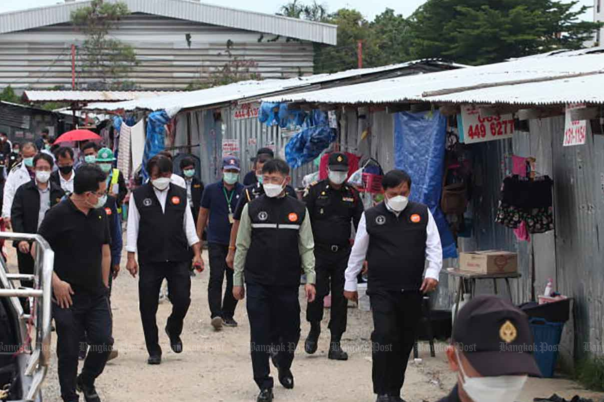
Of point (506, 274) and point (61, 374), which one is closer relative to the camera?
point (61, 374)

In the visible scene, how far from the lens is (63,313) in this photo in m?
8.18

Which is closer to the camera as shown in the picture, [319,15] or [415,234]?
[415,234]

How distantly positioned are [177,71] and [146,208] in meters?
40.1

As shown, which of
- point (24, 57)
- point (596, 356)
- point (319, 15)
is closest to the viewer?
point (596, 356)

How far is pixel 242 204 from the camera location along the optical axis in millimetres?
11726

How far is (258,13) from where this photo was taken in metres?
49.4

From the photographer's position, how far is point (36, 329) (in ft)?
18.4

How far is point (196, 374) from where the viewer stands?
10.4 meters

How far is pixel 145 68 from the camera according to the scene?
5015 cm

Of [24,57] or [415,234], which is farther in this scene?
[24,57]

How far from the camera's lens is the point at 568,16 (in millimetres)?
51818

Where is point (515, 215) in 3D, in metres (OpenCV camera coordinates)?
(1.88, 0.13, 10.39)

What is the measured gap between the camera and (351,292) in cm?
909

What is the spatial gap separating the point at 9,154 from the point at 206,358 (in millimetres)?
17389

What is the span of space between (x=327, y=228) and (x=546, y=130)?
2167 millimetres

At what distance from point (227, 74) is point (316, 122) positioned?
3361 centimetres

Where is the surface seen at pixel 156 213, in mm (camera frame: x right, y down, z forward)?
(-1310, 115, 10554)

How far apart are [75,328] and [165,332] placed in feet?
13.4

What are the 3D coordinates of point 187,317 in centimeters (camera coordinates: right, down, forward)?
(-133, 136, 1362)

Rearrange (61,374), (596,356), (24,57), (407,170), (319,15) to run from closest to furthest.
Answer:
(61,374) → (596,356) → (407,170) → (24,57) → (319,15)

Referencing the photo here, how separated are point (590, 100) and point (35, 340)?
424 centimetres

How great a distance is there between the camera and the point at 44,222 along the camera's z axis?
27.4 feet
